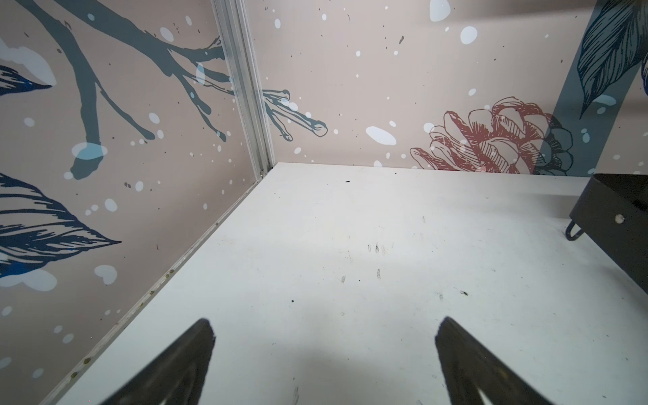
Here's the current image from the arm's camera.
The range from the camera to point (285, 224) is 0.338 meters.
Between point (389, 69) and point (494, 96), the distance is 0.185 meters.
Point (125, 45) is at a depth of 0.273 meters.
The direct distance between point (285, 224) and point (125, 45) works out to 0.283 meters.
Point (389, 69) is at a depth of 0.412 meters.
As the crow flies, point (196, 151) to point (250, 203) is 0.121 meters.
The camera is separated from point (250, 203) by 0.392 meters.
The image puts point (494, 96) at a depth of 0.391 meters.
